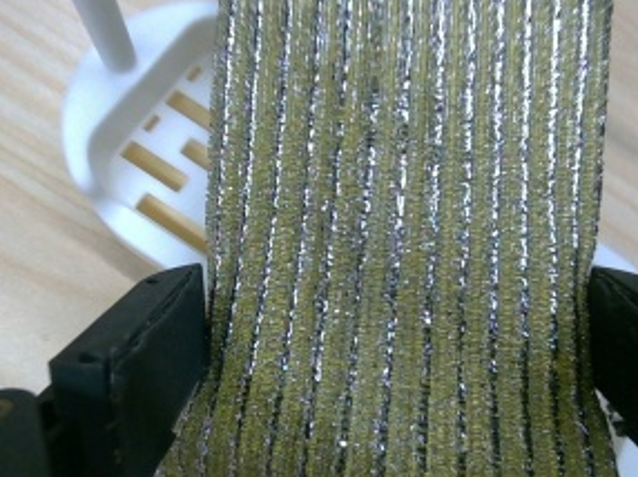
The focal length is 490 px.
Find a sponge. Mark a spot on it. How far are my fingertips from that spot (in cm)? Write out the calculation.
Where the fingertips would meet: at (387, 288), depth: about 11.2 cm
Sponge: at (393, 409), depth: about 8.3 cm
Forward = object depth - fingertip depth = 8.3 - 11.2 = -2.9 cm
Right of the fingertips: about -0.1 cm
Down from the fingertips: about 1.9 cm
Total distance = sqrt(forward^2 + right^2 + down^2) = sqrt((-2.9)^2 + (-0.1)^2 + 1.9^2) = 3.5 cm
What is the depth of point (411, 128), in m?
0.088
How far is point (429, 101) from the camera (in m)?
0.089
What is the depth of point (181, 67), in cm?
12.4
